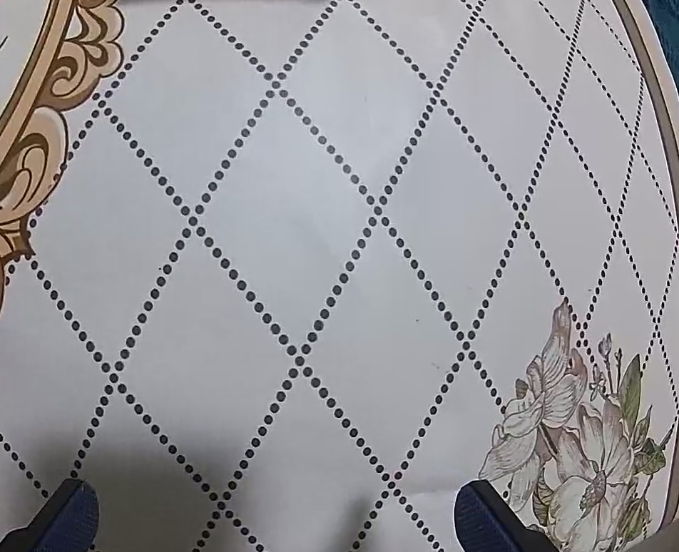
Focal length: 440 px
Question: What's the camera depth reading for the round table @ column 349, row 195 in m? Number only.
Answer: 0.167

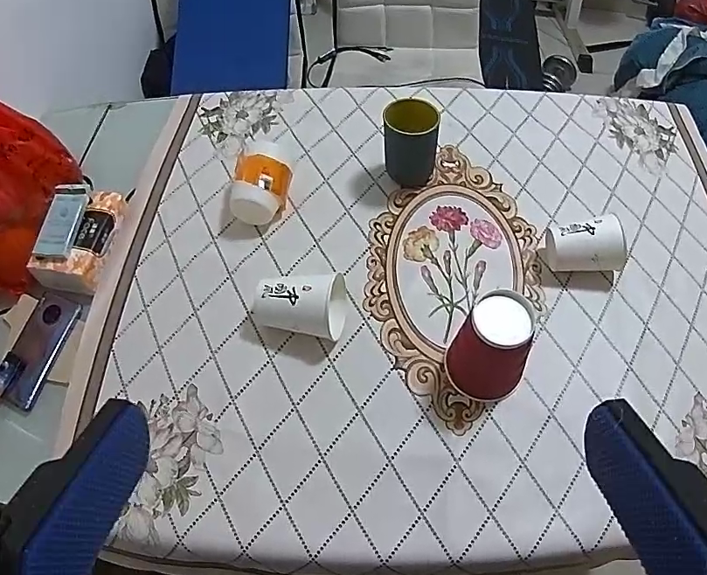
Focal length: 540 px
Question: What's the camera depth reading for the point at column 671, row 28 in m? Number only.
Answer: 1.564

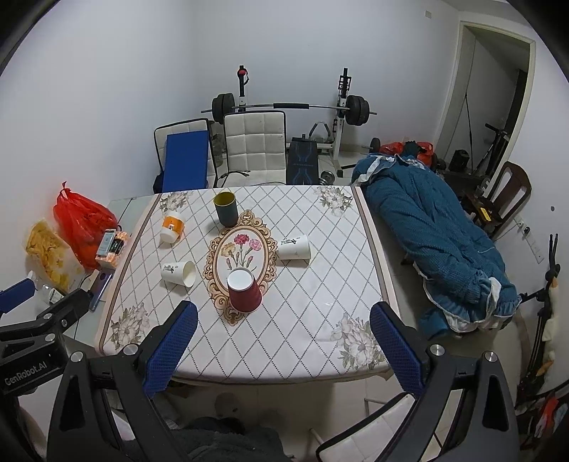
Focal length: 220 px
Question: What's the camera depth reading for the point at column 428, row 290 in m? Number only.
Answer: 1.068

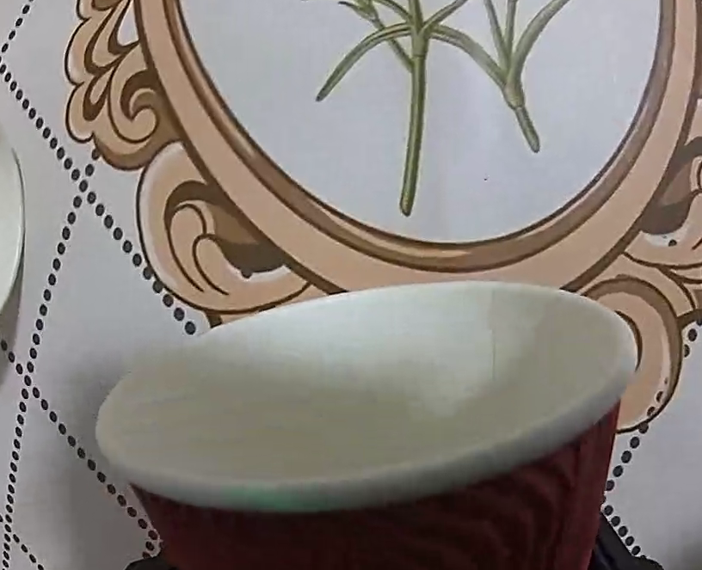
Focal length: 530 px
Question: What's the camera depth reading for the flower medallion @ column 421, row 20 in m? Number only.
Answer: 0.126

